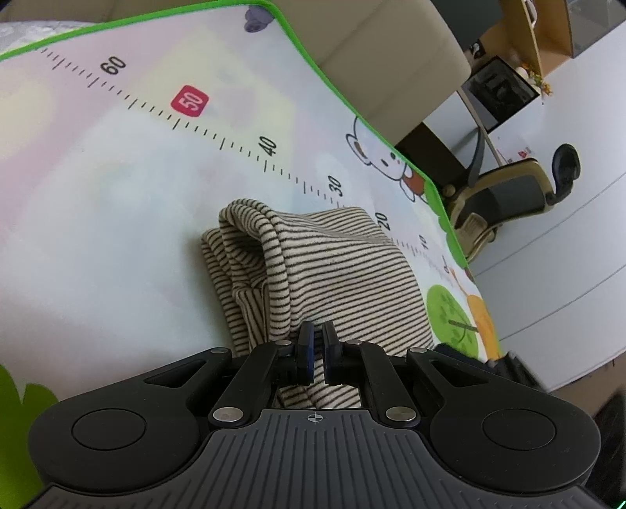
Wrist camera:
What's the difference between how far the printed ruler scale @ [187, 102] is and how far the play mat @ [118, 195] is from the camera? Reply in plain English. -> It's 9.1 cm farther away.
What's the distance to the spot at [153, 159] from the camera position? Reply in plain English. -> Its depth is about 19.2 cm.
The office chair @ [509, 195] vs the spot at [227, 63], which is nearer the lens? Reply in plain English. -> The spot at [227, 63] is the nearer one.
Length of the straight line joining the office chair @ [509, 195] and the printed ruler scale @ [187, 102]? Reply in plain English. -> Looks like 124.4 cm.
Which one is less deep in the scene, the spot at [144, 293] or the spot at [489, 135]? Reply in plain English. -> The closer one is the spot at [144, 293].
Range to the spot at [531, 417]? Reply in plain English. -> Approximately 4.9 cm.
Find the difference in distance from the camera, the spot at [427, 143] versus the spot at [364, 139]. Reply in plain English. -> I'd say 33.2 cm.
